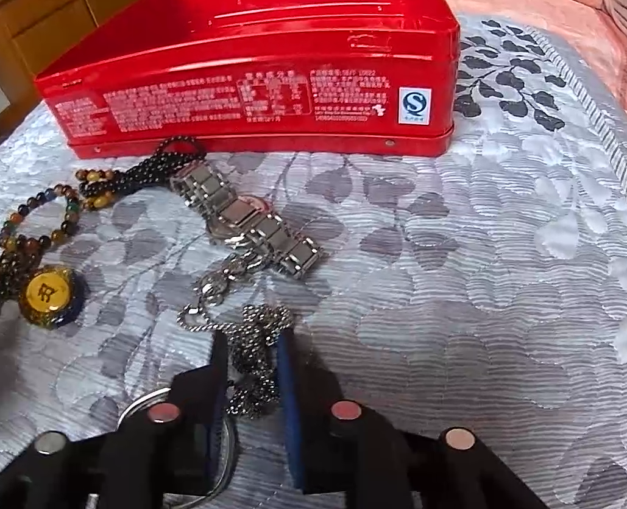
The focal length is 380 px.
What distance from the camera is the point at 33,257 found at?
0.161 m

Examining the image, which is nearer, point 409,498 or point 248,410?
point 409,498

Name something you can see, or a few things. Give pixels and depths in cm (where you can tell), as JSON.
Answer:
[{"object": "open red tin", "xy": [251, 103], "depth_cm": 17.2}, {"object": "dark bead bracelet", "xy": [153, 170]}, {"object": "silver watch", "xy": [251, 219], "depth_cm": 15.7}, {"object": "yellow pendant", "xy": [53, 295], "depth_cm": 14.3}, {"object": "silver chain", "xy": [257, 335]}, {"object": "key ring", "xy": [226, 444]}]

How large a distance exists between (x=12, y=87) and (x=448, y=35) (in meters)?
1.888

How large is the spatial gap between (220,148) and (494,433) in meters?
0.189

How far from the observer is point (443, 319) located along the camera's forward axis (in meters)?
0.131

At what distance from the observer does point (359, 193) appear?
0.569 feet

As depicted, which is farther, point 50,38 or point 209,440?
point 50,38

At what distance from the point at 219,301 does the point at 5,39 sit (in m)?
1.606

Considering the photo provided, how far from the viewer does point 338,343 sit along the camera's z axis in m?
0.130

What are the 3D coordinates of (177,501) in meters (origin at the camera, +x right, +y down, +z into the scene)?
(-0.041, 0.082, 0.098)

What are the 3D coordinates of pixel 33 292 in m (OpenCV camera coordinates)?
(-0.132, 0.020, 0.142)

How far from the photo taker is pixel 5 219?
0.193m

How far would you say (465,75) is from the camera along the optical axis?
233mm

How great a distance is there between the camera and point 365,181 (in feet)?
0.585

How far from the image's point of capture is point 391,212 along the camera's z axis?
163 millimetres

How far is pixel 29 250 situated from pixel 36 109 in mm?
257

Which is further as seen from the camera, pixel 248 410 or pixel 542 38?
pixel 542 38
